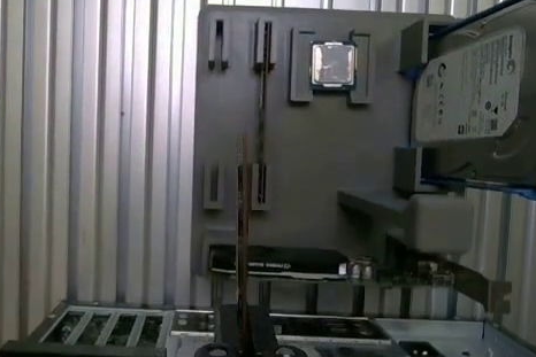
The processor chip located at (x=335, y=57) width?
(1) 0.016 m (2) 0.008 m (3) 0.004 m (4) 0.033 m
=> 4
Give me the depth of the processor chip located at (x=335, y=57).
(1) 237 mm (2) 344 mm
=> 2
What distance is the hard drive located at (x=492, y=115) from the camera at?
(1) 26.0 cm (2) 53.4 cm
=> 1
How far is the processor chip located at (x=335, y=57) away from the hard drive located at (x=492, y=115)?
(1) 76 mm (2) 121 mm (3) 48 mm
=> 2
